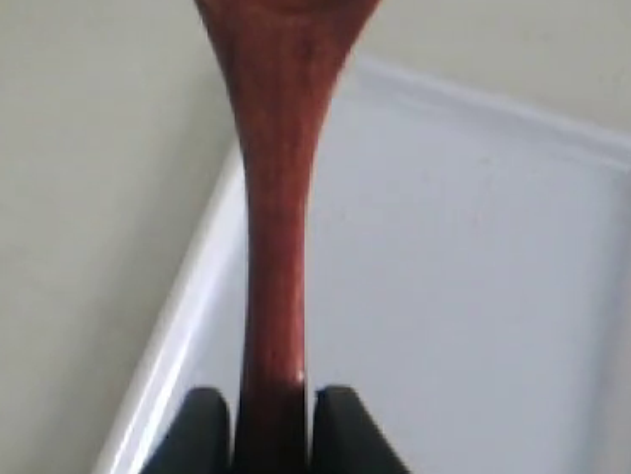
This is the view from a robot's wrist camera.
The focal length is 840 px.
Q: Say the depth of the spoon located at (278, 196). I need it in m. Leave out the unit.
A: 0.107
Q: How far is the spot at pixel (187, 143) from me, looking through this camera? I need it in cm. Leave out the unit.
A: 36.8
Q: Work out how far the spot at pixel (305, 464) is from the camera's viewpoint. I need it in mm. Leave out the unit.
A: 104
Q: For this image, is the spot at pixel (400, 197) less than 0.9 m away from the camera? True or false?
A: True.
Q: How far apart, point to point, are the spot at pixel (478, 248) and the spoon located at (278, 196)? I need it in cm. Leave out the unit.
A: 26.2
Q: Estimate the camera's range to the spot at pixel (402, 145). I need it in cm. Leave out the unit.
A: 37.5
